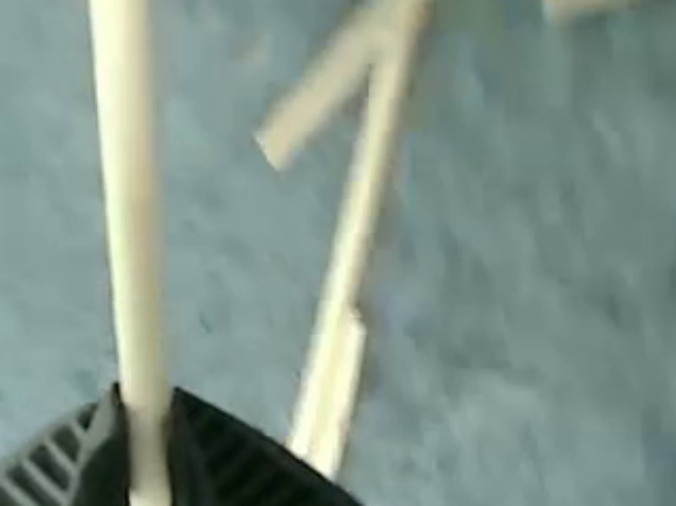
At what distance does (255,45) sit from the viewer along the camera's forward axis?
0.796ft

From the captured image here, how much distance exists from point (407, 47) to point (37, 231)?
110mm

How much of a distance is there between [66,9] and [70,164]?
0.040m

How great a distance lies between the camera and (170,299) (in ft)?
0.835

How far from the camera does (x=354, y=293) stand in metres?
0.246

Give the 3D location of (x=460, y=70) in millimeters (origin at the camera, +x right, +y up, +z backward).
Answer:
(29, 43, -237)

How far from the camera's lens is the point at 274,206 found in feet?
0.812

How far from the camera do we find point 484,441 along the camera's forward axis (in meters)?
0.247

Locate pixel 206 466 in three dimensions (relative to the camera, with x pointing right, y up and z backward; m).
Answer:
(-0.016, -0.026, -0.115)

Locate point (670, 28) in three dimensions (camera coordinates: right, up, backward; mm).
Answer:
(74, 50, -230)

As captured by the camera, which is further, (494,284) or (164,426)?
(494,284)

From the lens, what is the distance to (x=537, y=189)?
0.782 ft

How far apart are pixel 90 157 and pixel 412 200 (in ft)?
0.283

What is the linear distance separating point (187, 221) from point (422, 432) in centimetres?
8.3

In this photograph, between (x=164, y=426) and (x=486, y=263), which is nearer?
(x=164, y=426)

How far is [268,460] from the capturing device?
0.375 feet

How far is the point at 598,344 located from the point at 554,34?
74mm

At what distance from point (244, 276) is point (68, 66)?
72 millimetres

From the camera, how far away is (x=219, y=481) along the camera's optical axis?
0.368 ft

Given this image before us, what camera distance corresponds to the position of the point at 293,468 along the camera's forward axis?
0.112m
